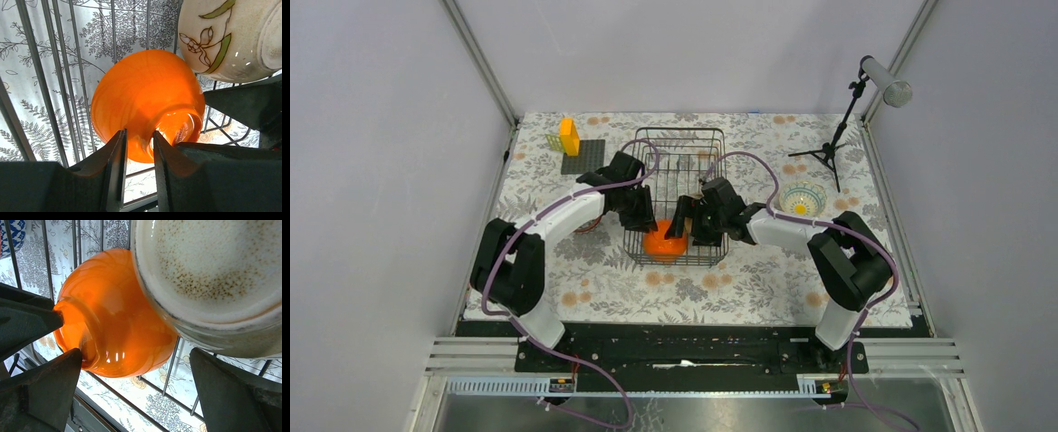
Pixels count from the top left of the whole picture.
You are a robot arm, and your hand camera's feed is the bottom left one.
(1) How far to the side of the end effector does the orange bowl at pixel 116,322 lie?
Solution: left by 0.5 in
